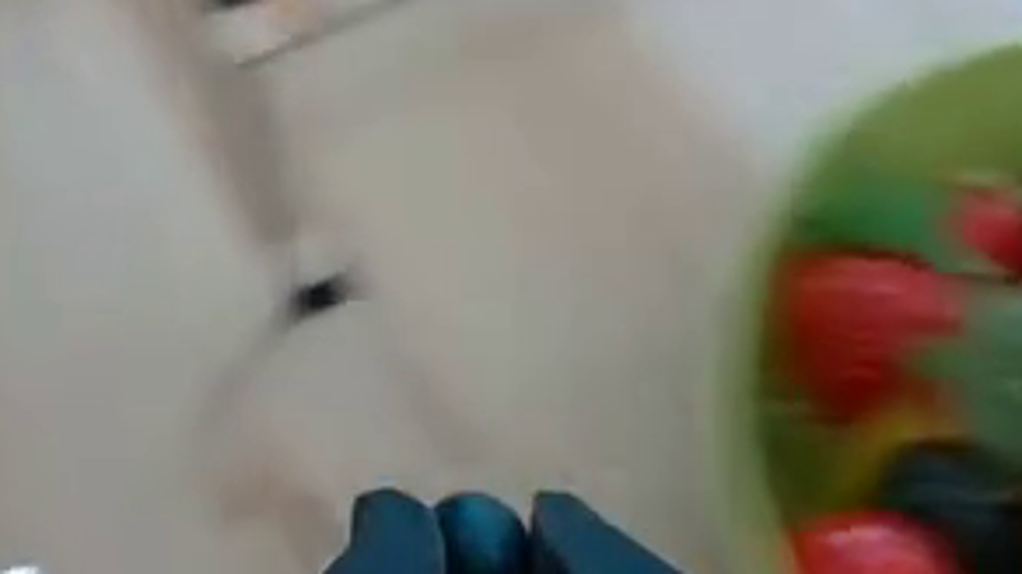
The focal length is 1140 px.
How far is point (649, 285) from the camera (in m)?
0.269
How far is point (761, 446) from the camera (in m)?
0.203
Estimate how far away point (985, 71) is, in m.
0.206
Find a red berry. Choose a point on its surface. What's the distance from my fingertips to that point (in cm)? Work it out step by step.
Where the fingertips would meet: pixel (506, 564), depth ≈ 10.9 cm
Red berry: pixel (873, 306), depth ≈ 20.1 cm
Ahead = object depth − fingertip depth = 20.1 − 10.9 = 9.2 cm
Right of the fingertips ≈ 7.4 cm
Down from the fingertips ≈ -3.0 cm
Total distance = √(ahead² + right² + down²) = √(9.2² + 7.4² + (-3.0)²) = 12.2 cm
